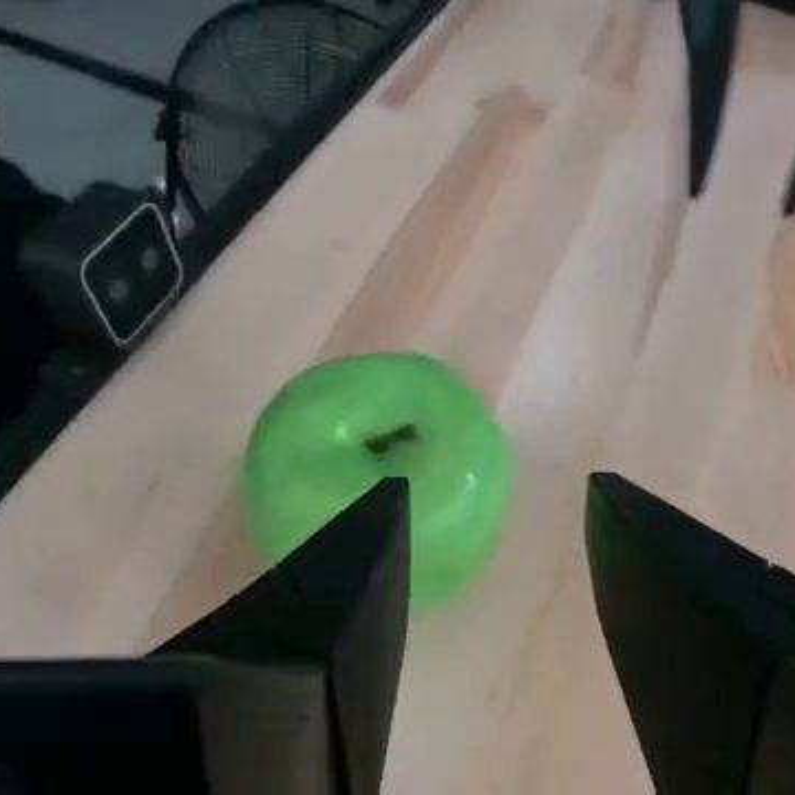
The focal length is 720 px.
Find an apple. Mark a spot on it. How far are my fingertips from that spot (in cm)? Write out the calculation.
Where the fingertips would meet: pixel (514, 514), depth ≈ 10.9 cm
Apple: pixel (376, 416), depth ≈ 19.7 cm
Ahead = object depth - fingertip depth = 19.7 - 10.9 = 8.8 cm
Right of the fingertips ≈ -2.9 cm
Down from the fingertips ≈ -1.2 cm
Straight-line distance = √(ahead² + right² + down²) = √(8.8² + (-2.9)² + (-1.2)²) = 9.3 cm
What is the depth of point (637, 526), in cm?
8.6
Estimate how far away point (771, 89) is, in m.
0.435
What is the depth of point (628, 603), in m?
0.088
